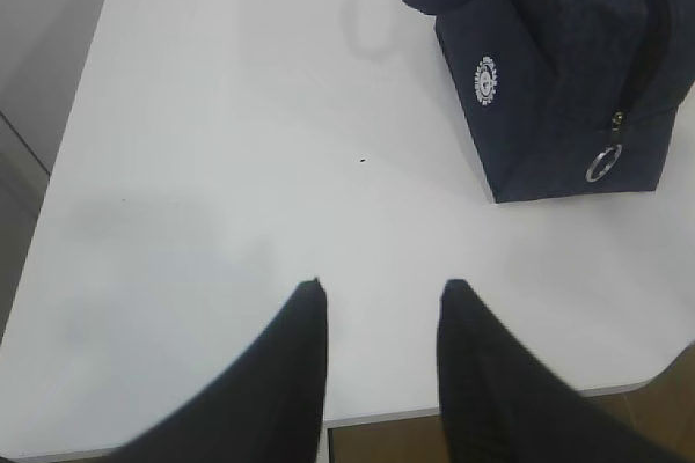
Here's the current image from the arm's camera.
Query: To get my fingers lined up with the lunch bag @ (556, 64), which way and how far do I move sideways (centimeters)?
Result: 9.6 centimeters right or so.
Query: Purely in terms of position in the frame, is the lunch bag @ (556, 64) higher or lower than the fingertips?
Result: The lunch bag @ (556, 64) is higher in the frame.
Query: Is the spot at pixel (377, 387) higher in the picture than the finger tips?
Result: No.
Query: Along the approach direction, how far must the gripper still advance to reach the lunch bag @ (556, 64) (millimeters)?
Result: That'd be 209 millimeters.
